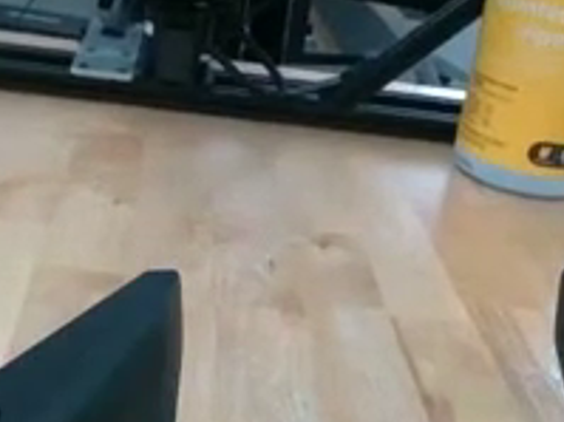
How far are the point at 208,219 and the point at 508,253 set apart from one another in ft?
0.64

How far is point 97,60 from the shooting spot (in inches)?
29.74

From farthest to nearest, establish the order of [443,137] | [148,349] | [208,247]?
1. [443,137]
2. [208,247]
3. [148,349]

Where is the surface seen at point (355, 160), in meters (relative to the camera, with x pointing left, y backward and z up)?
(-0.056, -0.708, 0.040)

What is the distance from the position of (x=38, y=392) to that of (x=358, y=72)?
0.71 m

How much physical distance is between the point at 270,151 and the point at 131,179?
0.13m

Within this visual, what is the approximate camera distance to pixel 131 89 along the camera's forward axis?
739 mm

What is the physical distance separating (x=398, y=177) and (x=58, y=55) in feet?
1.02

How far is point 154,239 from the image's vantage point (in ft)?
1.76

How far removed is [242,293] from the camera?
496mm

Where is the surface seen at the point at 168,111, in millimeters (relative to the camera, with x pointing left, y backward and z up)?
(93, -744, 82)

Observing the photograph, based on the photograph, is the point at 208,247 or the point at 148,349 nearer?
the point at 148,349

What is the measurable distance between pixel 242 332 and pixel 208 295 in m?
0.04

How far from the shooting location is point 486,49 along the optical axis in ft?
2.26

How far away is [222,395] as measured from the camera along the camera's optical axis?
0.41 metres

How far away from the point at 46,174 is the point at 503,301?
297 mm

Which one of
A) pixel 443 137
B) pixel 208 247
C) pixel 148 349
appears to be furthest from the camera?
pixel 443 137

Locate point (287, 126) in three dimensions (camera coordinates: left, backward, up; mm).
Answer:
(-4, -761, 72)

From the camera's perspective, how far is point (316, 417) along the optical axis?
16.03 inches

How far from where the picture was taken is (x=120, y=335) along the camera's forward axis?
87 mm

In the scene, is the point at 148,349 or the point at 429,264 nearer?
the point at 148,349

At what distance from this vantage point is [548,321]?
51.9 cm
